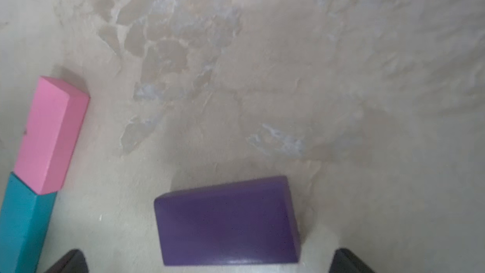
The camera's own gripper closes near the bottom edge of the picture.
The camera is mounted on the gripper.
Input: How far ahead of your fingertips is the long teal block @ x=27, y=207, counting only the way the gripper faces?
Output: Approx. 2.3 inches.
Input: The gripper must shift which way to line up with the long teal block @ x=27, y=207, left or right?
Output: Left.
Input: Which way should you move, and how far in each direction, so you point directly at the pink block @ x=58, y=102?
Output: Left 3.4 inches, up 1.1 inches.
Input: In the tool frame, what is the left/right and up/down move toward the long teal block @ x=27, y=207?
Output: Left 4.4 inches, down 1.1 inches.
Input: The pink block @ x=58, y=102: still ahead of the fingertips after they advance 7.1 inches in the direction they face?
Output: No.
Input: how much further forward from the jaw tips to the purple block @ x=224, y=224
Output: Approx. 0.7 inches.
